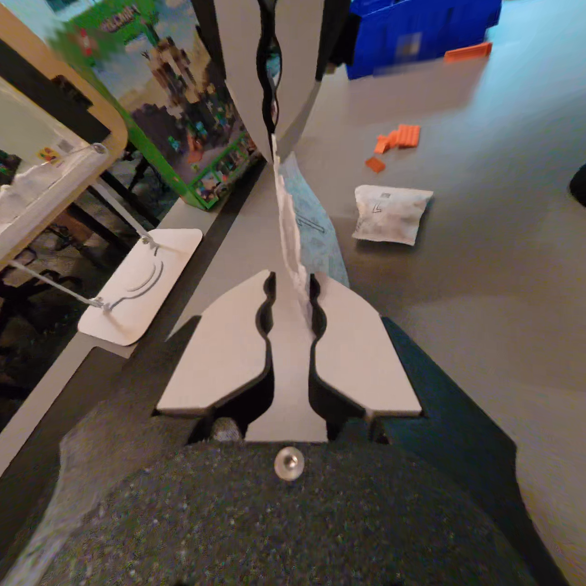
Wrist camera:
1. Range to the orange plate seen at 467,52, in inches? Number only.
18
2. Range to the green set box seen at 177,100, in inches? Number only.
15
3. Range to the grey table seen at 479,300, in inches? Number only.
9
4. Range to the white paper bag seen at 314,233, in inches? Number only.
7
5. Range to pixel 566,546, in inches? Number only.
6
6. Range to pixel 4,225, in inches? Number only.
11
